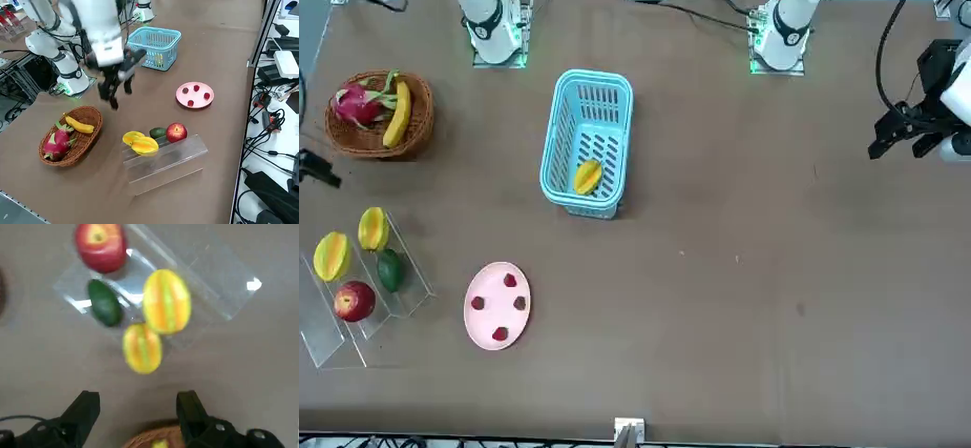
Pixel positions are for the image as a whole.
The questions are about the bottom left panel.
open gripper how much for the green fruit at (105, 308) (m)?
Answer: roughly 0.050 m
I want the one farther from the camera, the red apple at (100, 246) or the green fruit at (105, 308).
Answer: the green fruit
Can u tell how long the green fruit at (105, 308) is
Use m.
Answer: roughly 0.094 m
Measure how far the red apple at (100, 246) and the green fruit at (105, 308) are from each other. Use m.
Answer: roughly 0.112 m
